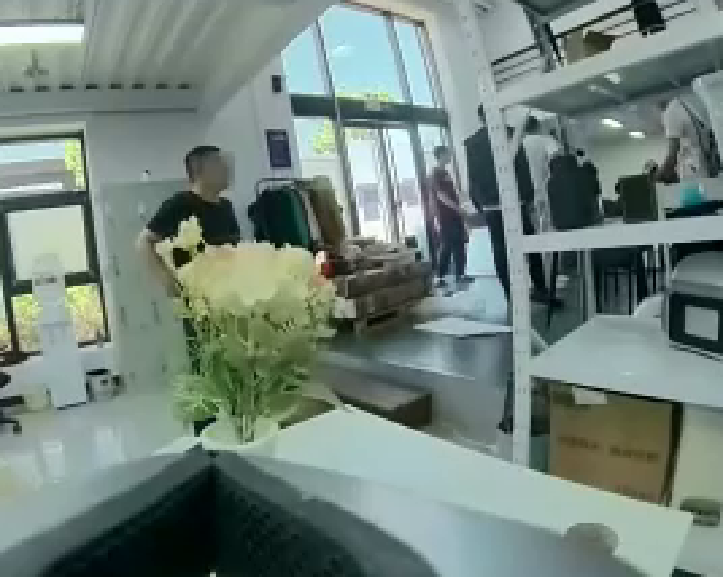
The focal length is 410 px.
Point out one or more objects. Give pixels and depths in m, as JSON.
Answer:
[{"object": "flowers", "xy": [246, 300], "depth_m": 0.279}]

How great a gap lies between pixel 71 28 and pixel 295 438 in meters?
2.304

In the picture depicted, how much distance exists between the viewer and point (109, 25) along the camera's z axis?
2127mm

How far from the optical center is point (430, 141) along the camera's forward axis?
6222 millimetres

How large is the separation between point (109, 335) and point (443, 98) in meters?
6.001

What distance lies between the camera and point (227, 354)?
28.8 cm

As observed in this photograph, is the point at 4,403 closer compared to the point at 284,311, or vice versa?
the point at 284,311

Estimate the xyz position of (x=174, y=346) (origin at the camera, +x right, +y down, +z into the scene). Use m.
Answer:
(-1.567, 0.526, 3.214)

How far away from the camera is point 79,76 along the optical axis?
263.2 cm

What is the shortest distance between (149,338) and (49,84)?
2.477 m

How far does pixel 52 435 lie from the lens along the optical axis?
2.192 m

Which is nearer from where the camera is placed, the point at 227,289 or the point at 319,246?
the point at 227,289

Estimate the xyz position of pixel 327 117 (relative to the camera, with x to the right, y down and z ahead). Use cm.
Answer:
(-34.3, -216.8, 498.2)

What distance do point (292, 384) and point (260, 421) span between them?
41mm

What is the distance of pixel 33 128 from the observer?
2698 mm

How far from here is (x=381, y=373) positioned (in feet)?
8.523

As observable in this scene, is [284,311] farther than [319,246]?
No

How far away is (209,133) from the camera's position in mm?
3782
